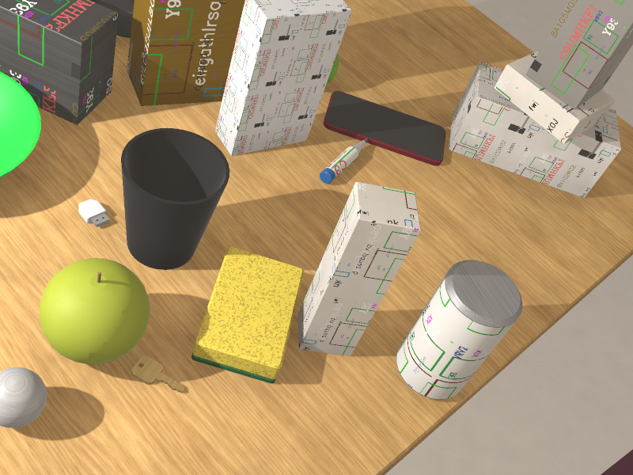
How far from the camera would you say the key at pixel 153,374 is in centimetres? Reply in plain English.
Roughly 61.3 cm.
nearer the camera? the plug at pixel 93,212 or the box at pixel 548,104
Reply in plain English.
The closer one is the plug.
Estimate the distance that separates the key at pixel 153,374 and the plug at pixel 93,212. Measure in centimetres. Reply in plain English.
Roughly 17.3 cm.
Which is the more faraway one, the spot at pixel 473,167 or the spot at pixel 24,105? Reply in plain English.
The spot at pixel 473,167 is further away.
